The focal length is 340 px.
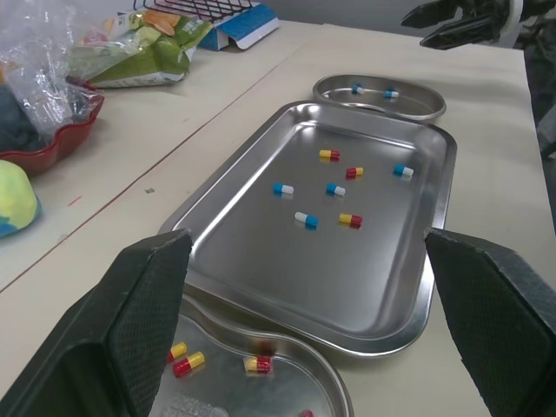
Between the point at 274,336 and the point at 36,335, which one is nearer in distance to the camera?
the point at 274,336

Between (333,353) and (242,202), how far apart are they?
0.170 m

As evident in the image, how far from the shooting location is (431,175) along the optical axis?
0.354 metres

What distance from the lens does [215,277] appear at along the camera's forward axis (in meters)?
0.270

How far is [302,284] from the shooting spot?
267 mm

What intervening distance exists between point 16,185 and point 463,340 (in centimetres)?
33.8

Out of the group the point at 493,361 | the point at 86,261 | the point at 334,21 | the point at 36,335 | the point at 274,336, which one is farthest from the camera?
the point at 334,21

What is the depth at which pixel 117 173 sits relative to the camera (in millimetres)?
372

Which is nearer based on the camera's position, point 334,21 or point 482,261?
point 482,261

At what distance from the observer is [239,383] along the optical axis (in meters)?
0.212

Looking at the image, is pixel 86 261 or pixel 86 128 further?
pixel 86 128

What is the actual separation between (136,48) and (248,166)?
10.52 inches

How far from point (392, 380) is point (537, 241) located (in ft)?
0.628

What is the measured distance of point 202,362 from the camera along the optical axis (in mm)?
221

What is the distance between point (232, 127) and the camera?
44.2cm

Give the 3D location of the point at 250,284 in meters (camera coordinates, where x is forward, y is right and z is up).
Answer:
(0.266, -0.023, -0.058)

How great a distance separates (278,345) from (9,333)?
0.189 metres

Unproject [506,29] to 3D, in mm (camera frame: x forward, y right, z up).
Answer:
(415, 278, 224)

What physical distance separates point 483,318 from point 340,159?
12.99 inches

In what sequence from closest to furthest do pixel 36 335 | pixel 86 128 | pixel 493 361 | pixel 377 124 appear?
pixel 493 361 < pixel 36 335 < pixel 86 128 < pixel 377 124

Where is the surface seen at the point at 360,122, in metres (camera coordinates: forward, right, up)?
(0.428, 0.101, 0.110)

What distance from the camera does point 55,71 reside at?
0.369 m

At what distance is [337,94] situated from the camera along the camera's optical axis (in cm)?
51.2
